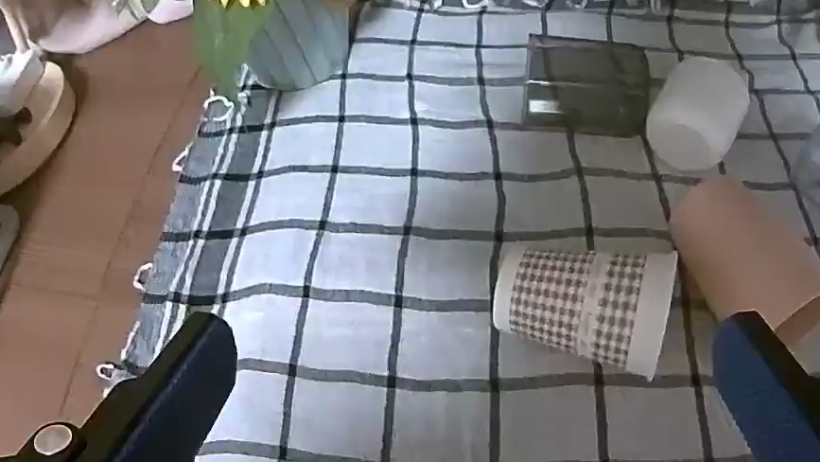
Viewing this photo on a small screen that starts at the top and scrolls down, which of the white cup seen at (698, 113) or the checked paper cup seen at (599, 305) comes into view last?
the checked paper cup

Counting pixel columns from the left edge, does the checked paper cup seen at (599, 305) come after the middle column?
yes

